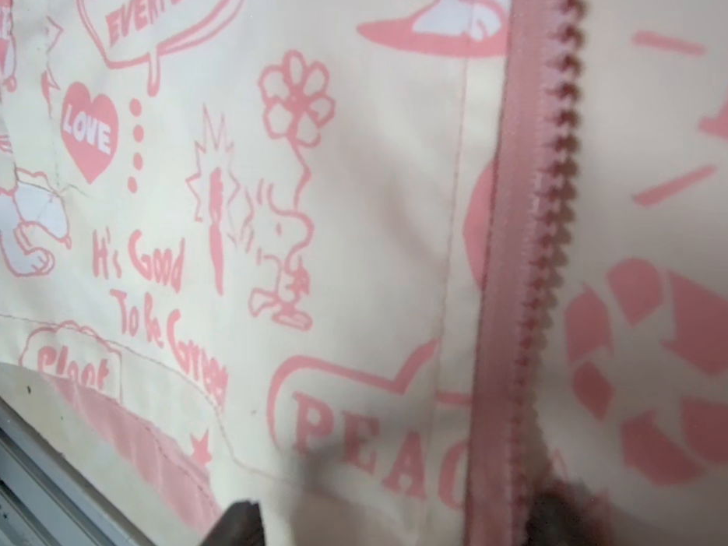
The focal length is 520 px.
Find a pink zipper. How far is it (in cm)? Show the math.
Location: (516, 184)
Edges: (492, 210), (559, 217)
Apparent size = sqrt((559 - 492)^2 + (217 - 210)^2) = 67 px
Actual size ≈ 1.0 cm
Distance from the camera = focal length * actual size / apparent size = 520 * 1.0 / 67 = 7.8 cm
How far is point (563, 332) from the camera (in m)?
0.09
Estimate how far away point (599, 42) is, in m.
0.07
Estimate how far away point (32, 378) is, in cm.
20.5
